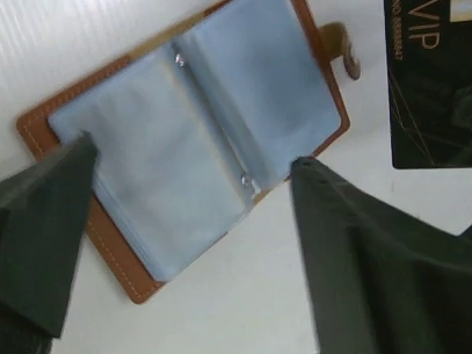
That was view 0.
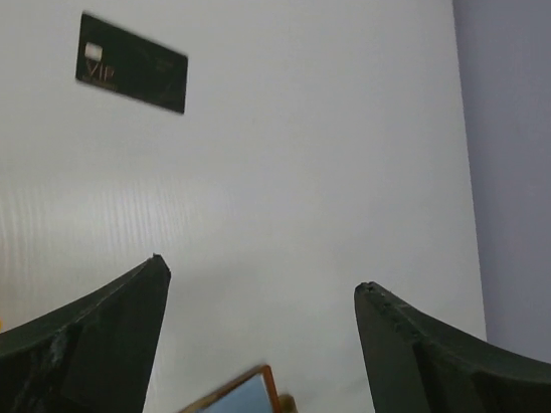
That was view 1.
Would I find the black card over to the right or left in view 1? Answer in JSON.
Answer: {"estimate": "left"}
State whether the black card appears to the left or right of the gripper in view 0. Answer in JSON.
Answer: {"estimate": "right"}
